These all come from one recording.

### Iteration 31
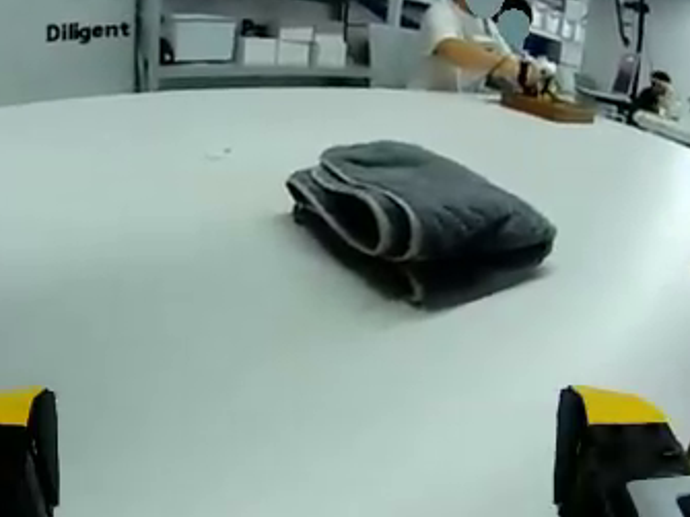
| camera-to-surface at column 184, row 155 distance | 55 cm |

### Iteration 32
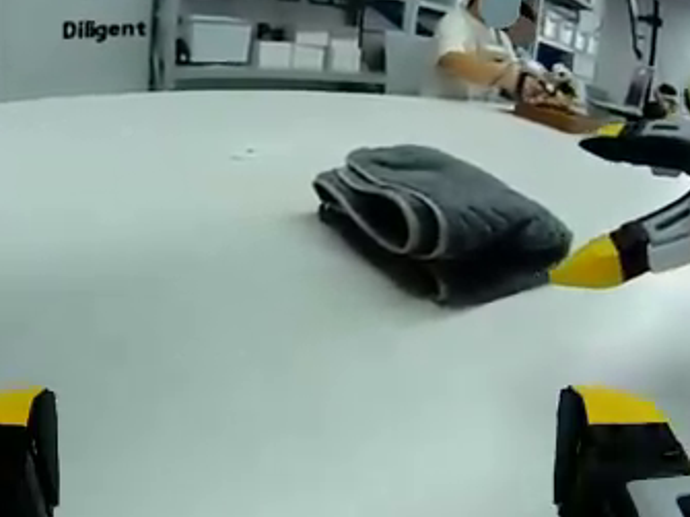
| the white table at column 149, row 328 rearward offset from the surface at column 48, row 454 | 15 cm |

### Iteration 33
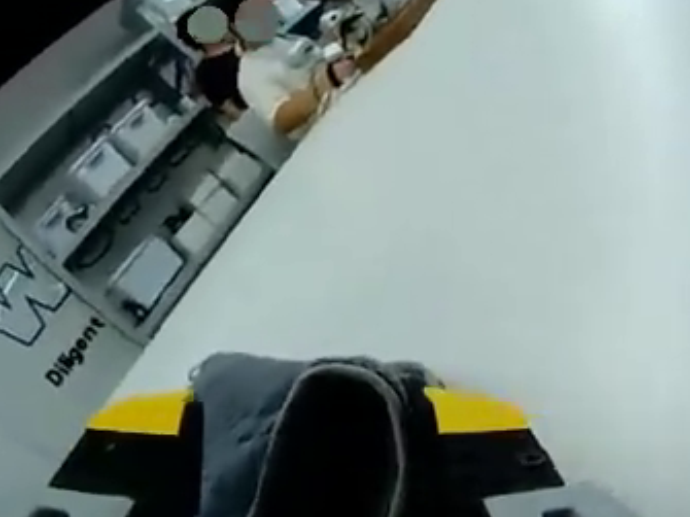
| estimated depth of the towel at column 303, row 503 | 11 cm |
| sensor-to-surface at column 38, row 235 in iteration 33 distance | 188 cm |
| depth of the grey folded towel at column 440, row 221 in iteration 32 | 29 cm |
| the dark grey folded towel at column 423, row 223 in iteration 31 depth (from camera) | 28 cm |
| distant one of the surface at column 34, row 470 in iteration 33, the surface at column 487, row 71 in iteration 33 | The surface at column 34, row 470 in iteration 33 |
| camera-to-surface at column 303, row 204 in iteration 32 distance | 44 cm |
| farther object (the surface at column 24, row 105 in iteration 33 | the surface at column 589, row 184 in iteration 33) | The surface at column 24, row 105 in iteration 33 |
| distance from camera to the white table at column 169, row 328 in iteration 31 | 25 cm |
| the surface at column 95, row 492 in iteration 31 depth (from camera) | 14 cm |
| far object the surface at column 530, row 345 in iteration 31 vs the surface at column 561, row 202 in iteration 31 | The surface at column 561, row 202 in iteration 31 |
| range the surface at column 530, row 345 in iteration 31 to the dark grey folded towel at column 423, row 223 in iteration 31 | 11 cm |
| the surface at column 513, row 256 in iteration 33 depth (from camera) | 20 cm |
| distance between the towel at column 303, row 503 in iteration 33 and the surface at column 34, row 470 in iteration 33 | 284 cm |
